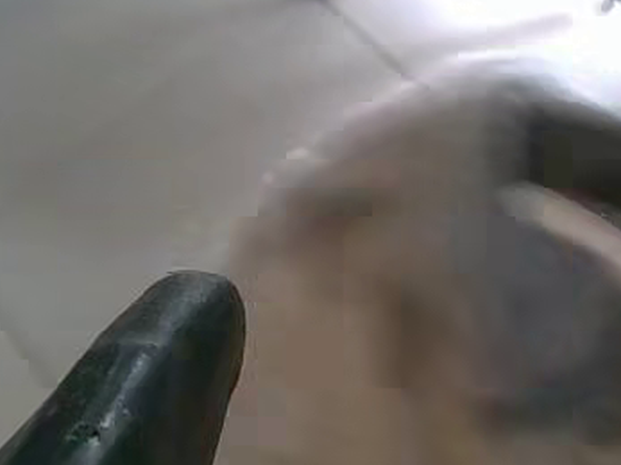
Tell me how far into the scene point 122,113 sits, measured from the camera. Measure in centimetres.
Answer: around 89.2 centimeters
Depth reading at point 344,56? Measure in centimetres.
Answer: around 88.4 centimeters
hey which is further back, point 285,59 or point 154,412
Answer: point 285,59
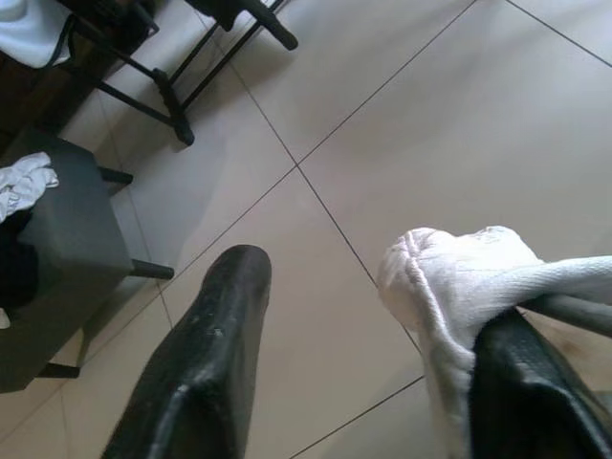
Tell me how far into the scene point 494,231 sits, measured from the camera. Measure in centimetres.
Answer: around 10.2 centimeters
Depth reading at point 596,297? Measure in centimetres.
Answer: around 6.6 centimeters
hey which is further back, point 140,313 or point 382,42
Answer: point 140,313
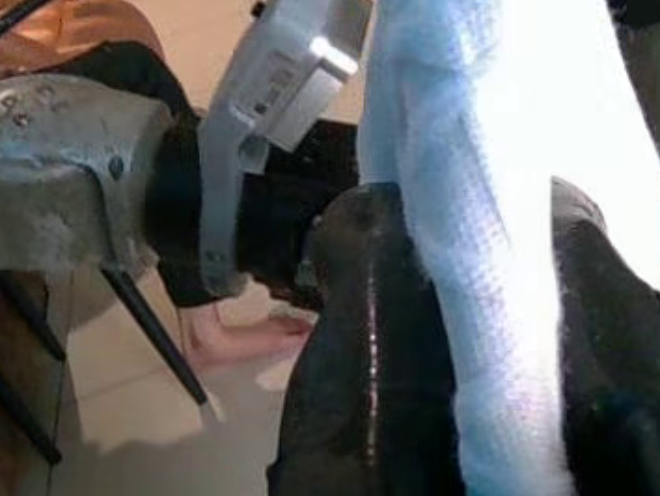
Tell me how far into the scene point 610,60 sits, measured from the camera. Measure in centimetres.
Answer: around 9.1 centimeters
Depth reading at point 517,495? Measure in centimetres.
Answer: around 5.9 centimeters
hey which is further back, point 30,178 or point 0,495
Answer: point 0,495
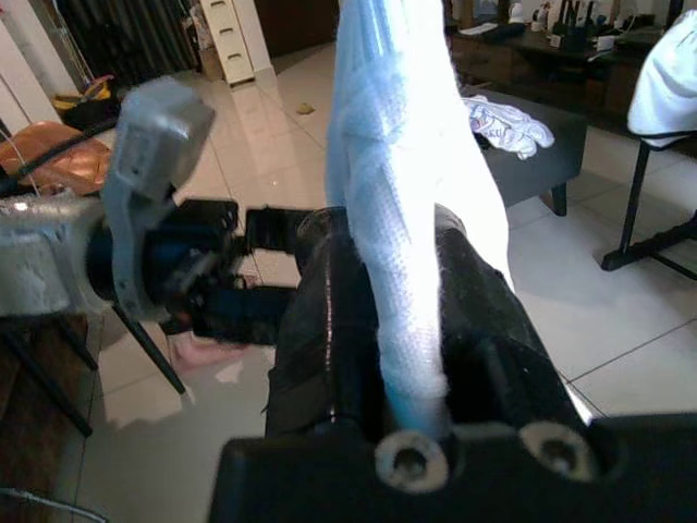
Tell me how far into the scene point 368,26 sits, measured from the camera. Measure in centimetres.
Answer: around 6.5 centimeters
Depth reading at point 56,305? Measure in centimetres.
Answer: around 22.2 centimeters
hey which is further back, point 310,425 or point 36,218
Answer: point 36,218
